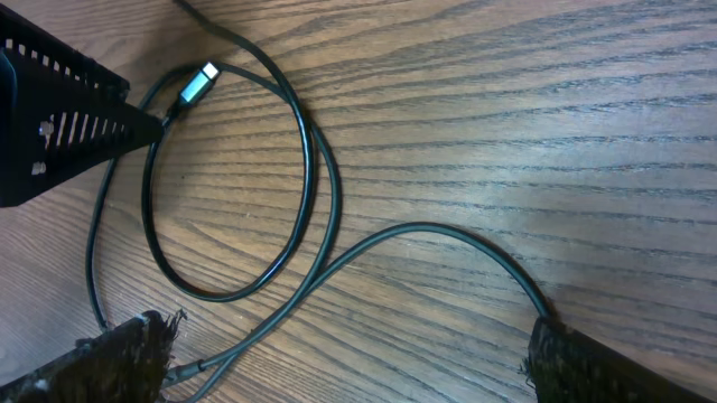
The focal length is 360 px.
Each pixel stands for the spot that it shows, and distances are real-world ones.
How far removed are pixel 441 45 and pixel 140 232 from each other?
0.222 meters

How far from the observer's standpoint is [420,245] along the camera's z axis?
15.2 centimetres

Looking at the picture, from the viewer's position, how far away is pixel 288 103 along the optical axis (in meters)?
0.190

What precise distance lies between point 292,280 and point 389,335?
5.6 cm

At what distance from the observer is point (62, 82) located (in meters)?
0.152

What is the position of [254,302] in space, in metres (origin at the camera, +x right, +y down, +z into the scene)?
(-0.054, 0.055, 0.194)

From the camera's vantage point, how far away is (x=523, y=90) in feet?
0.447

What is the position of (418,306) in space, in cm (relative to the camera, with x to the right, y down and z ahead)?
(2.6, 4.5, 15.1)

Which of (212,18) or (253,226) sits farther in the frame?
(212,18)

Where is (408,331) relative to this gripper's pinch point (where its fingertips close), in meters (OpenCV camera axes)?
(0.023, 0.021, 0.058)

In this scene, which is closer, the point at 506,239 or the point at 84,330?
the point at 506,239

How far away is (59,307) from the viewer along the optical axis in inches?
11.55

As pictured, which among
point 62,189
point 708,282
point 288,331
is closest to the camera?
point 708,282

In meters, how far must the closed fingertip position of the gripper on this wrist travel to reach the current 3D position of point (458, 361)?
0.069

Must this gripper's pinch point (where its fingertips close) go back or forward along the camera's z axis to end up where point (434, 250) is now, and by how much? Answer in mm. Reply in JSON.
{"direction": "forward", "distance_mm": 55}

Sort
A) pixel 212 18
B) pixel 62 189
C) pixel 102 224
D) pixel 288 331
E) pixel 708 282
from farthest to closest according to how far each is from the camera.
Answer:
pixel 62 189 → pixel 102 224 → pixel 212 18 → pixel 288 331 → pixel 708 282

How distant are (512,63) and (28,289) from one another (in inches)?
16.43

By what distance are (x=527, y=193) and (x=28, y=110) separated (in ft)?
0.645

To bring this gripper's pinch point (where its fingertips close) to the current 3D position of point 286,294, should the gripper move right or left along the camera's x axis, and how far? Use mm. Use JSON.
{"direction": "left", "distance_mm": 35}

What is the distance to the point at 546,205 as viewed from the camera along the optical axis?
131mm

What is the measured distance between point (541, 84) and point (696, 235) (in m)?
0.068

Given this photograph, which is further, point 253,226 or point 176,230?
point 176,230

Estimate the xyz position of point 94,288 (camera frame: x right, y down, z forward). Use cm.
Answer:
(-19.5, 6.7, 27.0)

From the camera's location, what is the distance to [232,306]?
0.662 ft

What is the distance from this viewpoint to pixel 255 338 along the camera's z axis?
0.187m

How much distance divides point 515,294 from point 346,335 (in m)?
0.076

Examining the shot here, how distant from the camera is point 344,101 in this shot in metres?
0.174
